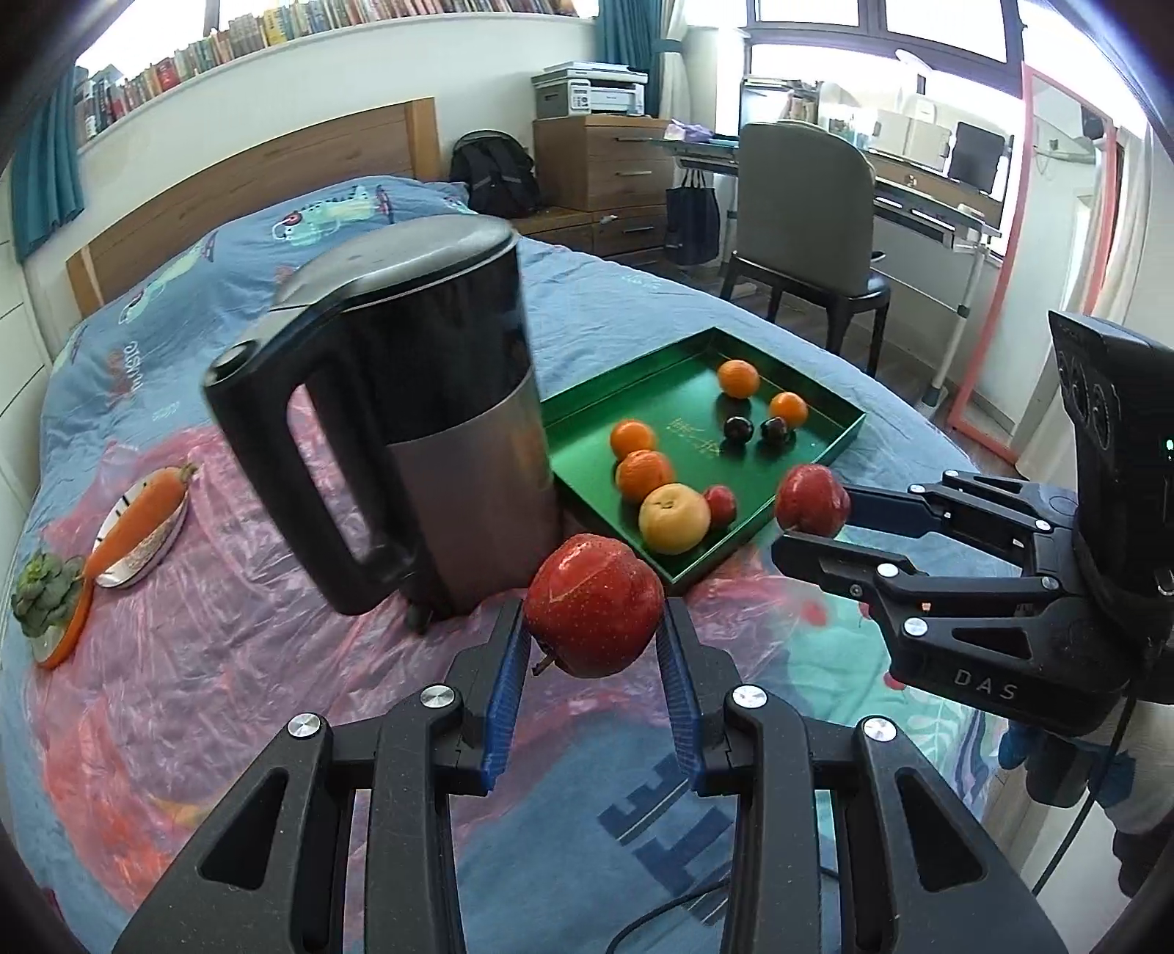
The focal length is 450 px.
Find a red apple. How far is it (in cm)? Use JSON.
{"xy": [593, 604], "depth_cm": 10.0}
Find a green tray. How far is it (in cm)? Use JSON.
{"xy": [670, 389], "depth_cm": 47.7}
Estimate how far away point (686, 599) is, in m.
0.30
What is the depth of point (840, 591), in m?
0.13
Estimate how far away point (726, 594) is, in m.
0.29
